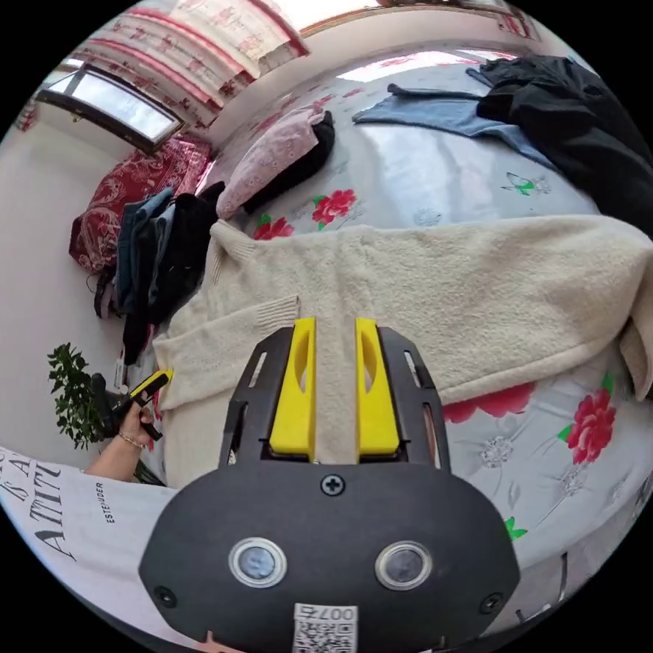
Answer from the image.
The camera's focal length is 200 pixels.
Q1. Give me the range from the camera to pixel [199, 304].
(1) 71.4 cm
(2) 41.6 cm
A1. (2)

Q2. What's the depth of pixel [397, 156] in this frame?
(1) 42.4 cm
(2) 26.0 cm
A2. (2)

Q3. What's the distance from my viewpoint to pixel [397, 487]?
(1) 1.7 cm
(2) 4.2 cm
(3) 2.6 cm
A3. (2)

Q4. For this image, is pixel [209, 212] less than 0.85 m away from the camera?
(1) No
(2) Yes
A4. (2)

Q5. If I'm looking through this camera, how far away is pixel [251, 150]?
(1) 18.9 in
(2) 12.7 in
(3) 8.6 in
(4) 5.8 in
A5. (2)

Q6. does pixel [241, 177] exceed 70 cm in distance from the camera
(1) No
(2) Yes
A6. (1)

